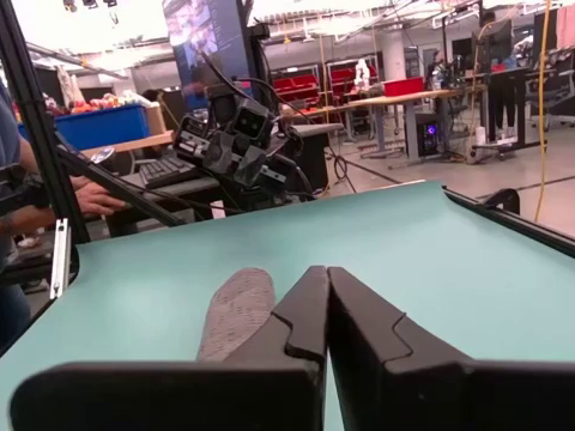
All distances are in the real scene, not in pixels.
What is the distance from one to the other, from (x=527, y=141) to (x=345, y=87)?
1773 millimetres

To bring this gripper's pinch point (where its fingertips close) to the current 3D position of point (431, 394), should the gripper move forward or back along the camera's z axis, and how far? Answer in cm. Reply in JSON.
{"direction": "back", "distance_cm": 6.4}

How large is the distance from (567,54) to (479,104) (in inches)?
44.39

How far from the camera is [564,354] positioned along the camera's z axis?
0.330 meters

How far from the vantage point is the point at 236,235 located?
2.235ft

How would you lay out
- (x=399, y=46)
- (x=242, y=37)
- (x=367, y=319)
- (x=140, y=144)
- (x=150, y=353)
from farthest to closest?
(x=399, y=46)
(x=140, y=144)
(x=242, y=37)
(x=150, y=353)
(x=367, y=319)

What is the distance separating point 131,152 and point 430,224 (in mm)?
1499

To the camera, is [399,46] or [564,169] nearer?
[564,169]

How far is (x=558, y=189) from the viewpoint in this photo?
246.1cm

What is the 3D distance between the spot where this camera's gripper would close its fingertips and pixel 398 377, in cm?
5.5

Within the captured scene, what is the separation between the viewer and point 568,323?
36.5 centimetres

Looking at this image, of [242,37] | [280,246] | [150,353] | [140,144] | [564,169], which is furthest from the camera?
[564,169]

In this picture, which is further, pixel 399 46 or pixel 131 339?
pixel 399 46

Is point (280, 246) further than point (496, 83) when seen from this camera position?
No

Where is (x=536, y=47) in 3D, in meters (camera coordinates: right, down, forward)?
(2.256, -1.530, 3.493)

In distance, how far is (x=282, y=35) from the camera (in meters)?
3.925

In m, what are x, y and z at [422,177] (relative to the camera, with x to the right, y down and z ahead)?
(1.043, -0.293, 2.999)

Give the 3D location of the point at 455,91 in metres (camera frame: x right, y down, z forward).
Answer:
(1.359, -1.003, 3.120)

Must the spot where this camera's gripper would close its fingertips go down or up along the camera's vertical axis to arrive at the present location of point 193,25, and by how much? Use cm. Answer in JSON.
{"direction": "up", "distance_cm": 54.6}

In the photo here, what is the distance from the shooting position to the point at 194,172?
0.928 m

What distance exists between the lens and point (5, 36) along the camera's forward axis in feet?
1.761

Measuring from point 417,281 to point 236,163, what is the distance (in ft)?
0.959

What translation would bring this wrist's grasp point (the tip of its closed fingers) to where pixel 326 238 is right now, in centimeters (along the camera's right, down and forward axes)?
(5.1, 1.8, 50.3)

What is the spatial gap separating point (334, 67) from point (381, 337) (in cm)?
429.8

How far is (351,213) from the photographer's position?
0.695 metres

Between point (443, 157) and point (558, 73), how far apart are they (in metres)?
1.338

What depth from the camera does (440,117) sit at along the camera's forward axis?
130.52 inches
